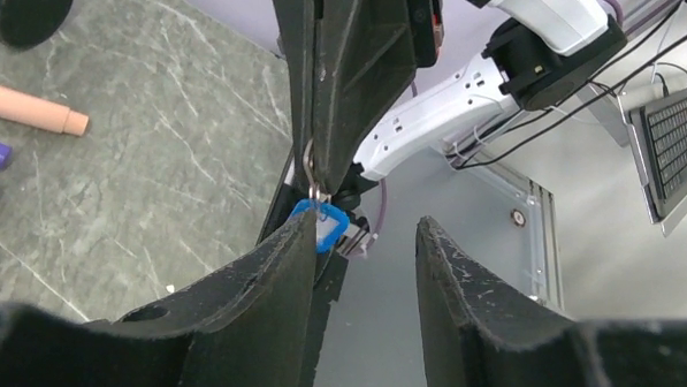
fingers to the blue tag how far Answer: 5 centimetres.
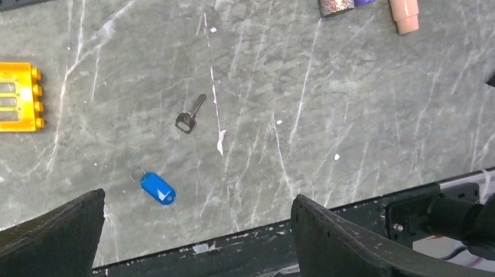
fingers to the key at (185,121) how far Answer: 25 centimetres.
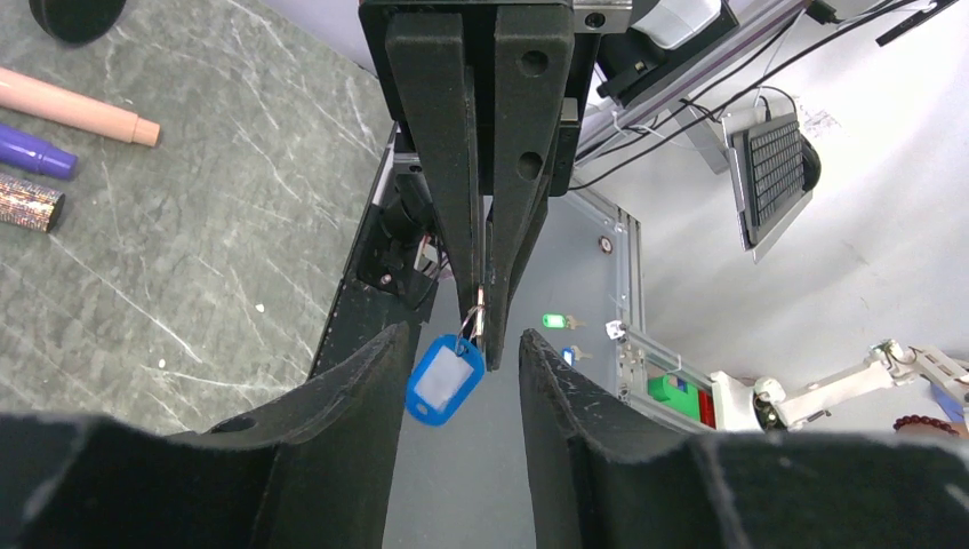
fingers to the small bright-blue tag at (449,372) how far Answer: 3 centimetres.
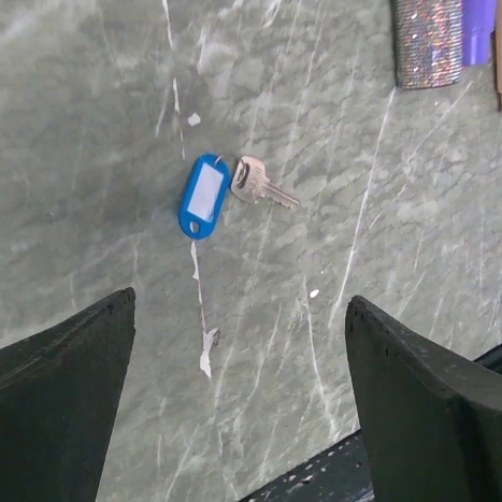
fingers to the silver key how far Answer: 13 centimetres.
